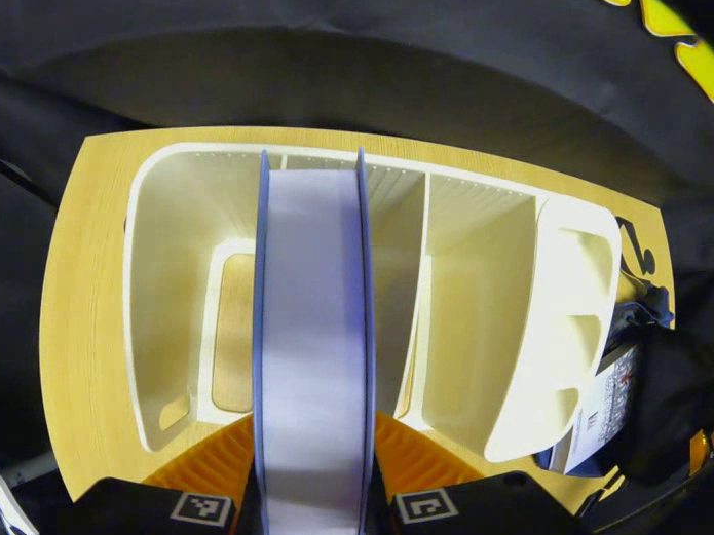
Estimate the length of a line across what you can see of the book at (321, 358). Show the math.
True size ≈ 4.0 cm
Edge pixels: (252, 360), (374, 358)
Size in pixels = √((374 − 252)² + (360 − 358)²) = 122 px
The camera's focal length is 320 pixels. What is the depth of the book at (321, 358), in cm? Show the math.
Depth = focal length × true size / size in pixels = 320 × 4.0 / 122 = 10.5 cm
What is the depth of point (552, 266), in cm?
16.9
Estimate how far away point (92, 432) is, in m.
0.272
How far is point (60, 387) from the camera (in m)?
0.276
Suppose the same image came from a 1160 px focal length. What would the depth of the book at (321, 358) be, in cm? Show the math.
Depth = focal length × true size / size in pixels = 1160 × 4.0 / 122 = 38.0 cm
